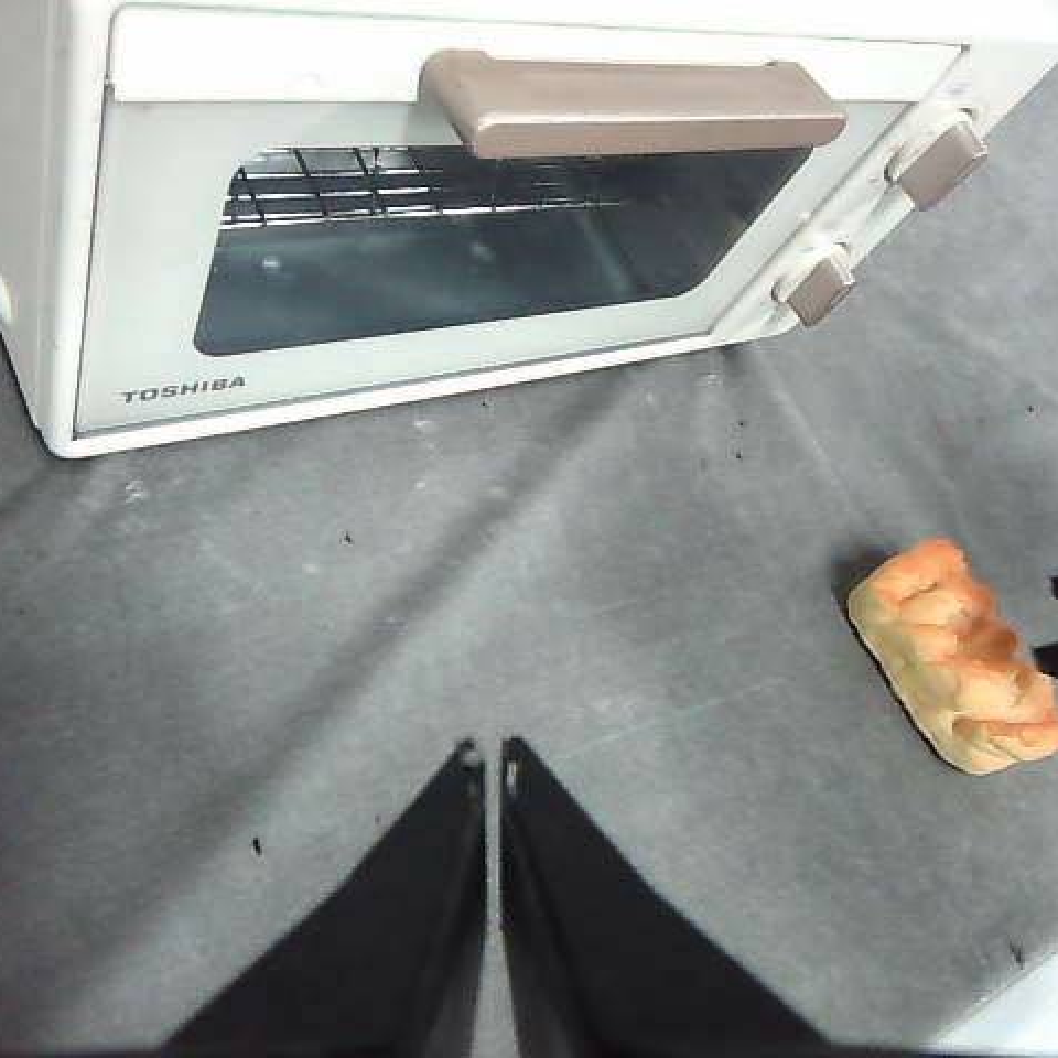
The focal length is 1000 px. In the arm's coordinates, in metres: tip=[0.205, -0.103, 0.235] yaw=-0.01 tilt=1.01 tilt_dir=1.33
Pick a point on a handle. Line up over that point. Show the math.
Handle: pixel (510, 109)
Where the gripper would land: (249, 1015)
Error right in the image ≈ 0.009 m
Error up in the image ≈ 0.163 m
Image right, in the arm's axes = (cos(yaw), sin(yaw)) = (cos(-0.01), sin(-0.01)) = (1.000, -0.010)
Image up, in the arm's axes = (-sin(yaw), cos(yaw)) = (0.010, 1.000)
Move = error right · image right + error up · image up = 0.009 · (1.000, -0.010) + 0.163 · (0.010, 1.000) = (0.011, 0.163) m
Target = tip + move = (0.205, -0.103) + (0.011, 0.163) = (0.216, 0.060) m
Distance to move = √(0.011² + 0.163²) = 0.163 m
Lined up already (within 0.02 m)? 0.163 ≥ 0.02, so no
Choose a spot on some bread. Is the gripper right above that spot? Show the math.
Bread: pixel (979, 704)
Where the gripper would land: (249, 1015)
Error right in the image ≈ 0.285 m
Error up in the image ≈ 0.129 m
Image right, in the arm's axes = (cos(yaw), sin(yaw)) = (cos(-0.01), sin(-0.01)) = (1.000, -0.010)
Image up, in the arm's axes = (-sin(yaw), cos(yaw)) = (0.010, 1.000)
Move = error right · image right + error up · image up = 0.285 · (1.000, -0.010) + 0.129 · (0.010, 1.000) = (0.286, 0.126) m
Target = tip + move = (0.205, -0.103) + (0.286, 0.126) = (0.491, 0.023) m
Distance to move = √(0.286² + 0.126²) = 0.313 m
Lined up (within 0.02 m)? 0.313 ≥ 0.02, so no
